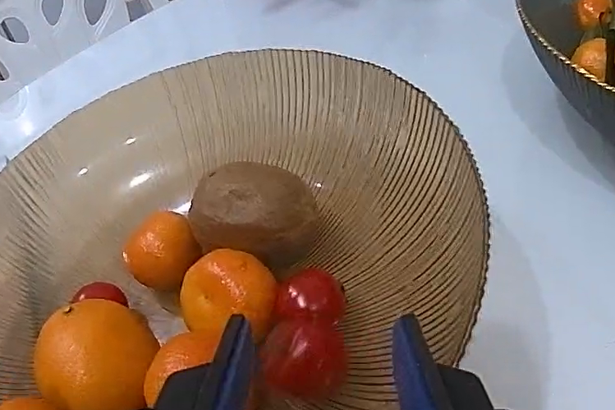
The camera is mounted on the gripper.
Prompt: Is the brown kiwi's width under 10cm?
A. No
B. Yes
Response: B

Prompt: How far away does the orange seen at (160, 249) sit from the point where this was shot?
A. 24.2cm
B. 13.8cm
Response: A

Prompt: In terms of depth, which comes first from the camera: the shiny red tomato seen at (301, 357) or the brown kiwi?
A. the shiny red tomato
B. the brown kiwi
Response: A

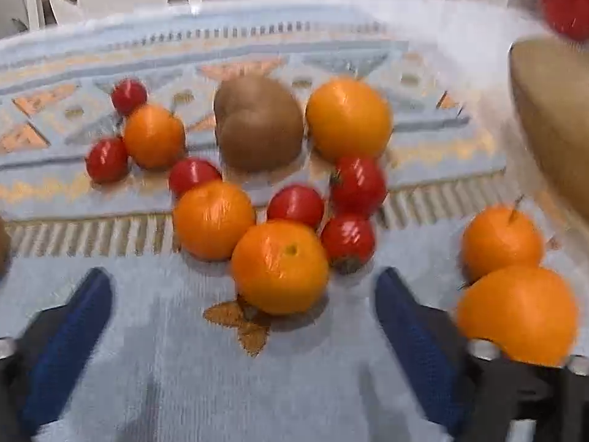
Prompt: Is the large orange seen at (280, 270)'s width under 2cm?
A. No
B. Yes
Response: A

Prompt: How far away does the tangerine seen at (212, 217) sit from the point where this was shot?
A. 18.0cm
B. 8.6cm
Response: A

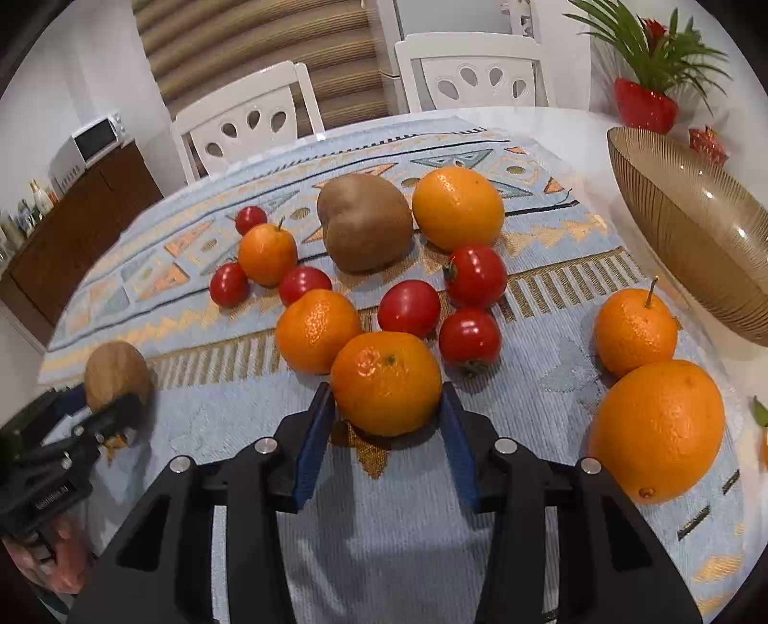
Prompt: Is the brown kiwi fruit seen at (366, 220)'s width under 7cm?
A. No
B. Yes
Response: B

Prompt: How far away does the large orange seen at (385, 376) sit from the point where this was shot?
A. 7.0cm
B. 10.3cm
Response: B

